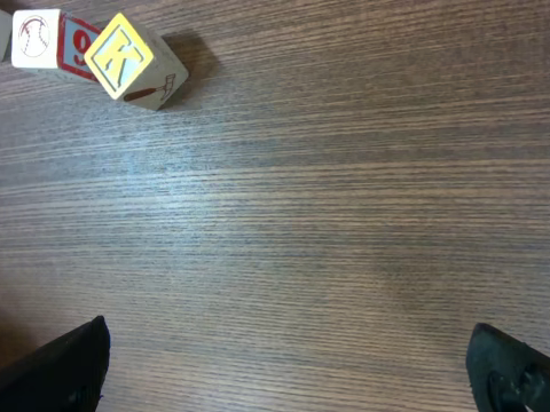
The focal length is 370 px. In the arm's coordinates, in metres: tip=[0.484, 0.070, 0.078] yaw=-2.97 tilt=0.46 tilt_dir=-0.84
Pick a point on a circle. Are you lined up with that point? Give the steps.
Circle: pixel (33, 36)
Where the gripper would land: (335, 270)
Gap right in the image: about -0.151 m
Gap up in the image: about 0.116 m
Image right, in the arm's axes = (cos(yaw), sin(yaw)) = (cos(-2.97), sin(-2.97)) = (-0.985, -0.171)
Image up, in the arm's axes = (-sin(yaw), cos(yaw)) = (0.171, -0.985)
Move = gap right * image right + gap up * image up = -0.151 * (-0.985, -0.171) + 0.116 * (0.171, -0.985) = (0.169, -0.088) m
Target = tip + move = (0.484, 0.070) + (0.169, -0.088) = (0.653, -0.018) m
Distance to move = sqrt(0.169^2 + (-0.088)^2) = 0.191 m
Lined up (within 0.02 m)? 0.191 >= 0.02, so no
